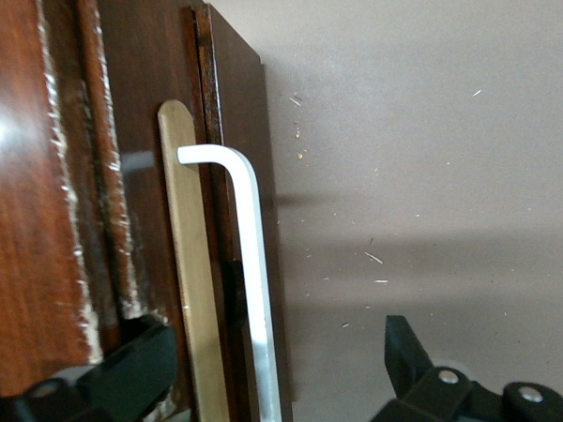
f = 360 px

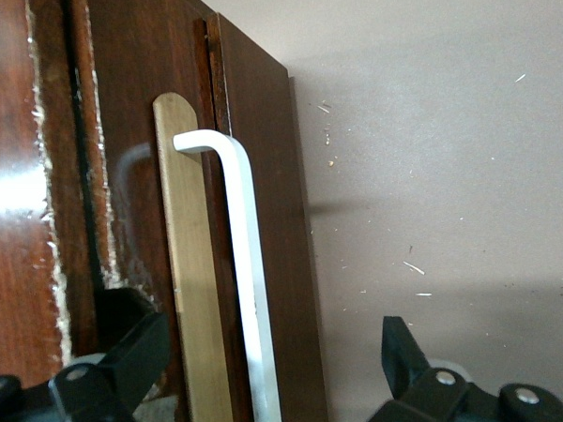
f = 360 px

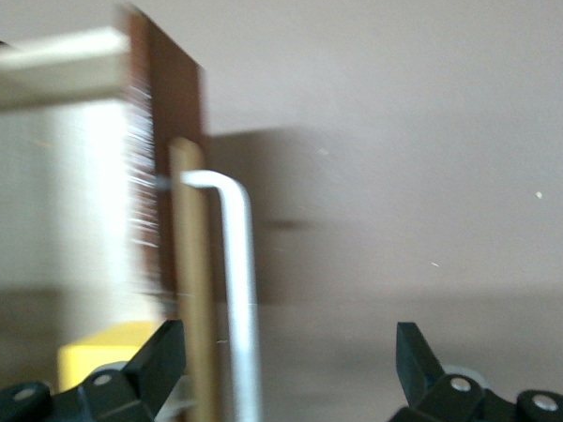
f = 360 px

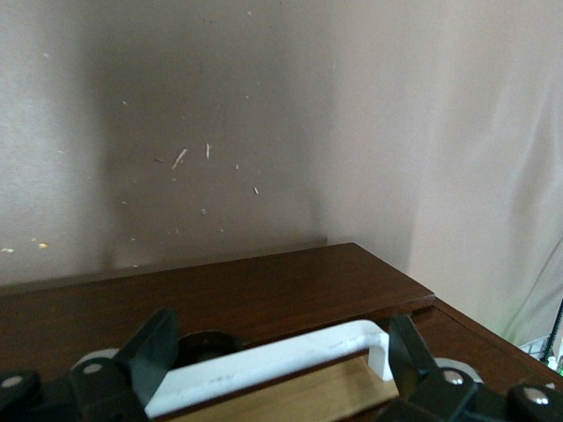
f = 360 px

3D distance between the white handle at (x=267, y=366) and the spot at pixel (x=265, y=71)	21.1 centimeters
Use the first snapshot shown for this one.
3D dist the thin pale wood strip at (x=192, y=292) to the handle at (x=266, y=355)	4.4 centimeters
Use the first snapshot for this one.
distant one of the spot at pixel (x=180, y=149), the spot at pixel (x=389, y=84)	the spot at pixel (x=389, y=84)
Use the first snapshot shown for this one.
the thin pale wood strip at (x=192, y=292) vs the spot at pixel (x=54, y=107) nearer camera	the spot at pixel (x=54, y=107)
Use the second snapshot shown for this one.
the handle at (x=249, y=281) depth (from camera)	15.4 centimeters
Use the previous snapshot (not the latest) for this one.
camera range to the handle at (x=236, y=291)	21.1 centimeters
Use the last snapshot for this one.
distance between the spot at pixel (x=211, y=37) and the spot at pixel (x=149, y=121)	7.3 centimeters
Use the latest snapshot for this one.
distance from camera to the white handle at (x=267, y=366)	14.6 centimeters
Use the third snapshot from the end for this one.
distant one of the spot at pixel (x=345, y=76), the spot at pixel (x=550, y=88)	the spot at pixel (x=345, y=76)
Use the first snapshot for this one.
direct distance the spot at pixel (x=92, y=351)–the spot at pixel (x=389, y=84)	26.2 centimeters
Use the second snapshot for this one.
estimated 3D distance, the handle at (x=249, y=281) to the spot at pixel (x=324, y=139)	17.6 centimeters
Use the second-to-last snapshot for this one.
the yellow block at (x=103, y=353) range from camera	20.8 centimeters
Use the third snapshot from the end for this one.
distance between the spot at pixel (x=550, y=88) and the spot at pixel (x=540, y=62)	1.9 centimeters
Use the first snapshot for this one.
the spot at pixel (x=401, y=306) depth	30.3 centimeters
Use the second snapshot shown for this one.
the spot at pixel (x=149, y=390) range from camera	12.2 centimeters
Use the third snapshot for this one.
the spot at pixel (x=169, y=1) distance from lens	37.8 centimeters
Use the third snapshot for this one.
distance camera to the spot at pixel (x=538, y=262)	29.9 centimeters
